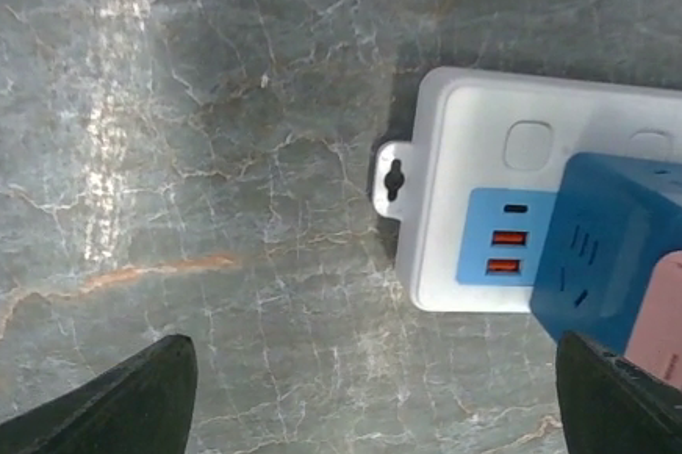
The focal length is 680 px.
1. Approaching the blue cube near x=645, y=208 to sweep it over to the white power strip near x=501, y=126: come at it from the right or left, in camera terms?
right
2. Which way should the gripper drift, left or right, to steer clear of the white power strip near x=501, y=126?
left
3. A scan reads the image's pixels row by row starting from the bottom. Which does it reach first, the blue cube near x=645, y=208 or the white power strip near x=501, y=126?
the blue cube
